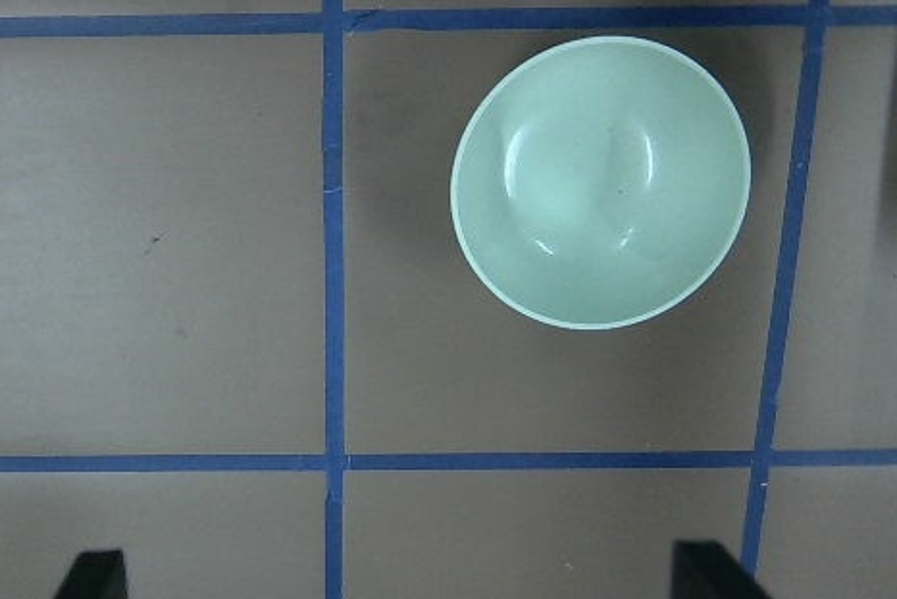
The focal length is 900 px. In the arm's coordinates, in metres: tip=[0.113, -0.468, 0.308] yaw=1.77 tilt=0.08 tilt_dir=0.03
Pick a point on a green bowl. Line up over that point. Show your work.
Green bowl: pixel (603, 166)
Spot straight below the gripper: (359, 239)
Error right in the image ≈ 0.124 m
Error up in the image ≈ 0.036 m
Image right, in the arm's axes = (cos(yaw), sin(yaw)) = (cos(1.77), sin(1.77)) = (-0.198, 0.980)
Image up, in the arm's axes = (-sin(yaw), cos(yaw)) = (-0.980, -0.198)
Move = error right · image right + error up · image up = 0.124 · (-0.198, 0.980) + 0.036 · (-0.980, -0.198) = (-0.060, 0.114) m
Target = tip + move = (0.113, -0.468) + (-0.060, 0.114) = (0.053, -0.354) m
Length of the move = √((-0.060)² + 0.114²) = 0.129 m
Lined up before the move (within 0.02 m)? 0.129 ≥ 0.02, so no
